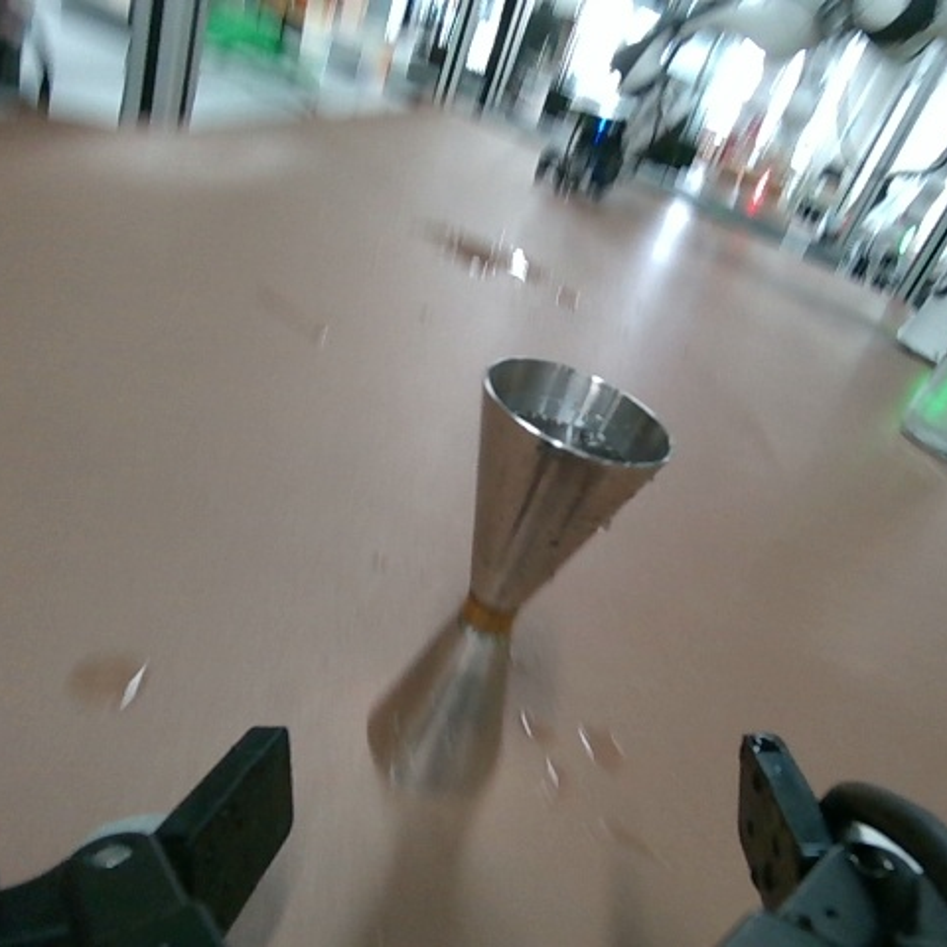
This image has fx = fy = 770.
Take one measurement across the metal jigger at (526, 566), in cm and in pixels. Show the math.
Actual span ≈ 12.6 cm
Opposite edges: (451, 789), (590, 378)
Span in the image = √((590 − 451)² + (789 − 378)²) = 434 px
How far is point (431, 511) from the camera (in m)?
0.337
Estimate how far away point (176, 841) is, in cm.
11.6
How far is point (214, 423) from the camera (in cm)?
33.2
